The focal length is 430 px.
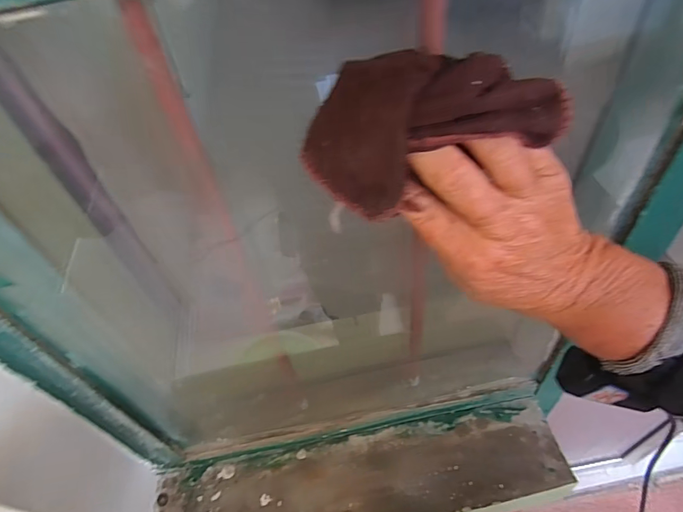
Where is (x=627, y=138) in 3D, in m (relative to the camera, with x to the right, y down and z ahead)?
(0.219, -0.089, 0.321)

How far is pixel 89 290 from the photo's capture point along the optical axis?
426 millimetres

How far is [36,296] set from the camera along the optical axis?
1.098 ft

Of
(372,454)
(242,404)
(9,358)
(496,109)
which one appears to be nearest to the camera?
(496,109)

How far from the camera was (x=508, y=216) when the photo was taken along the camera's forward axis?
0.227 meters

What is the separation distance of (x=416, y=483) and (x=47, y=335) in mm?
439

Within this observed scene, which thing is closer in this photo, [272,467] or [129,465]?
[129,465]

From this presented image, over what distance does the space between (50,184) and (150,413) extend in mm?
261

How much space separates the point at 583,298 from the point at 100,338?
425mm

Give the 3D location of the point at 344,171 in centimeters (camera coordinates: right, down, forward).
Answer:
(0.2, -4.4, 22.7)

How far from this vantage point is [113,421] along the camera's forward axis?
44.2 centimetres

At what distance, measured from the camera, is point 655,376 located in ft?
0.854

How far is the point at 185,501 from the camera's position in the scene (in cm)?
54.8

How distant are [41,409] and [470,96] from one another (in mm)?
426

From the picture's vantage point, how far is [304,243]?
1040mm

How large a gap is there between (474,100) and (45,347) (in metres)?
0.360

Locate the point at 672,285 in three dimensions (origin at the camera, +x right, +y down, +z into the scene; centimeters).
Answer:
(20.4, 1.8, 25.4)

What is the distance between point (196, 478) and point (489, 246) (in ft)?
1.733

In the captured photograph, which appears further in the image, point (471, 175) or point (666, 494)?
point (666, 494)

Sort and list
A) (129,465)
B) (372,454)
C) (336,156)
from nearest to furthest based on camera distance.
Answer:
(336,156) < (129,465) < (372,454)

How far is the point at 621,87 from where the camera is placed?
0.317 metres

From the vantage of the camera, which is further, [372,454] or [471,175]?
[372,454]

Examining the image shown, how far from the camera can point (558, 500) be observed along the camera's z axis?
1300mm
